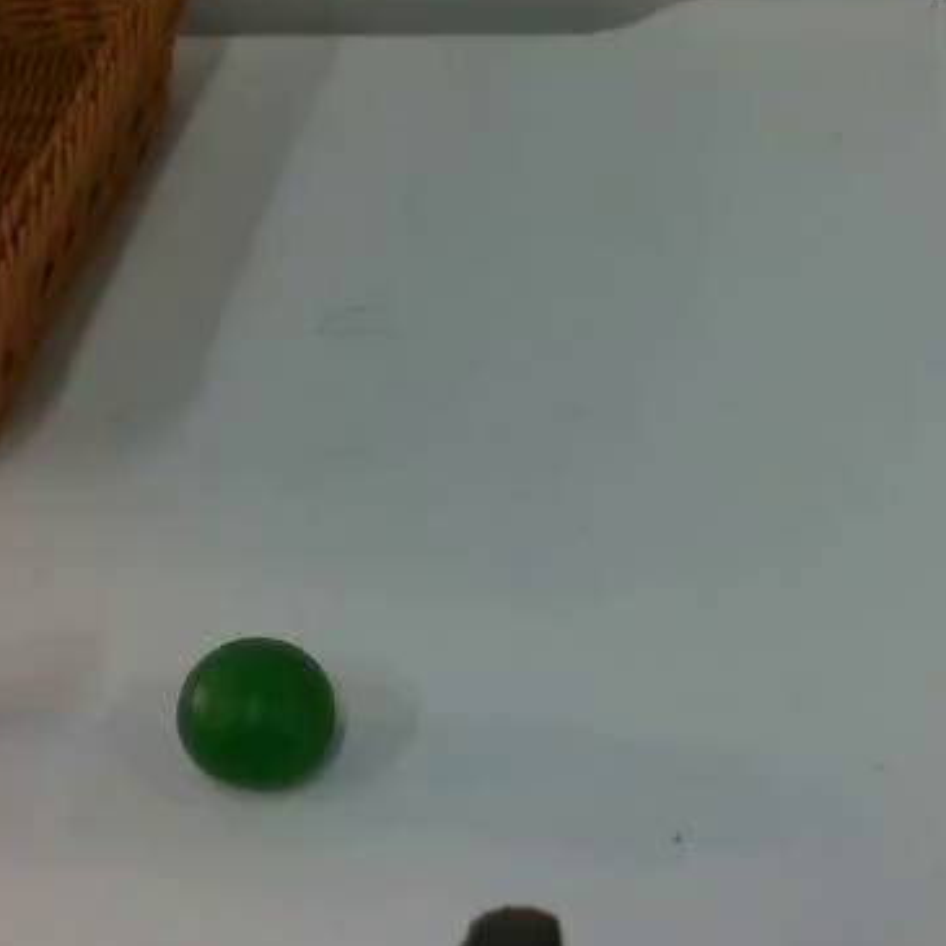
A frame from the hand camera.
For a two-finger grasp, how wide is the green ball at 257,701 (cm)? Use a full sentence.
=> Width-wise, the green ball at 257,701 comes in at 4.4 cm.
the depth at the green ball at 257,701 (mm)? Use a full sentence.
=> The distance from the camera to the green ball at 257,701 is 444 mm.
